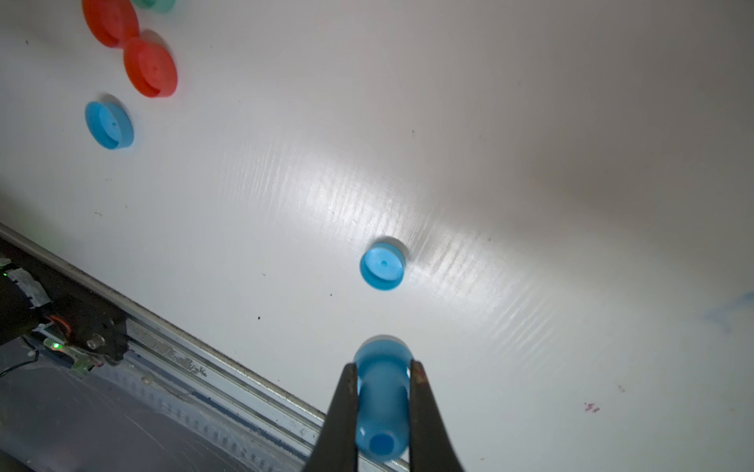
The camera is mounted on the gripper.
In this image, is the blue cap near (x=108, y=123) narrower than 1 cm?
No.

